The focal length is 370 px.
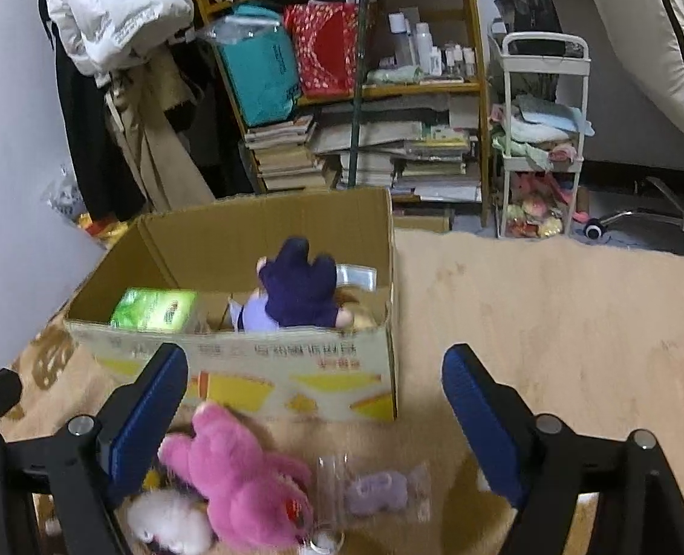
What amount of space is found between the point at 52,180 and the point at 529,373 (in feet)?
4.34

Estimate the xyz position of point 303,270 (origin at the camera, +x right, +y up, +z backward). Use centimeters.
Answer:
(-2.1, 0.4, -20.5)

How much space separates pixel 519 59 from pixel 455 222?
0.55 meters

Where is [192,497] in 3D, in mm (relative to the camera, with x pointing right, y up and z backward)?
(-99, -155, -210)

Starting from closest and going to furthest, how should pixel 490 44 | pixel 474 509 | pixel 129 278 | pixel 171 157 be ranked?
pixel 474 509
pixel 129 278
pixel 490 44
pixel 171 157

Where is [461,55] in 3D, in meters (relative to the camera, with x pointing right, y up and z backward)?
(0.318, 0.561, -0.802)

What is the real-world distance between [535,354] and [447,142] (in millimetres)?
780

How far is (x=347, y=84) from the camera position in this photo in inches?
33.35

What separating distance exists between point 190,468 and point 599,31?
50.95 inches

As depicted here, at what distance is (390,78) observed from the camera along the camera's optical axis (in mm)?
844

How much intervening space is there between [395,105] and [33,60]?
1162 mm

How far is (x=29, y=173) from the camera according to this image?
836mm

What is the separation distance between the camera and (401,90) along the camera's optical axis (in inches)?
32.61

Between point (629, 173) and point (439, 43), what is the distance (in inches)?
31.80

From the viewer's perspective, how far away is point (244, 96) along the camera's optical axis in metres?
0.88

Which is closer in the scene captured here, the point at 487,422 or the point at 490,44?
the point at 487,422

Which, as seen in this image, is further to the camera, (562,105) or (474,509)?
(562,105)

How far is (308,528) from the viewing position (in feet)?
0.62

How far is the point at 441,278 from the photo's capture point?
0.36 m

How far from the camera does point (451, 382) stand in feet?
0.36

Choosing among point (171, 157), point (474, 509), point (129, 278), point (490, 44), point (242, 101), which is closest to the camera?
point (474, 509)

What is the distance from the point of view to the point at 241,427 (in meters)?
0.22
